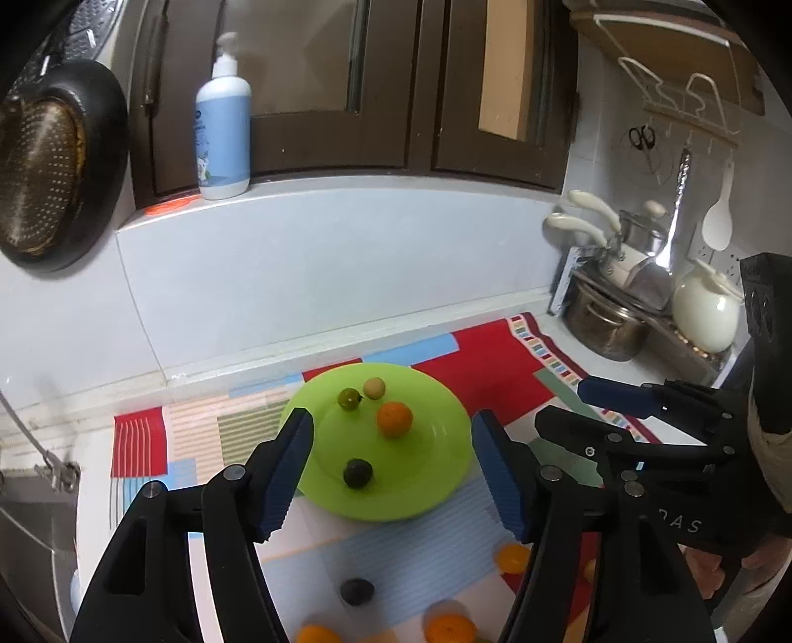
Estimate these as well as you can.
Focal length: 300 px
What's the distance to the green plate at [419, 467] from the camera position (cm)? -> Close to 30.4 centimeters.
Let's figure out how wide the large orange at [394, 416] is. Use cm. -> 4.0 centimeters wide.
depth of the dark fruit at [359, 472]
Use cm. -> 27.1 centimeters.
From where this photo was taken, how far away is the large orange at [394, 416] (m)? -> I'd estimate 0.325 meters.
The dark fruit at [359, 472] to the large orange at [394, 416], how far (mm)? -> Close to 77 millimeters.
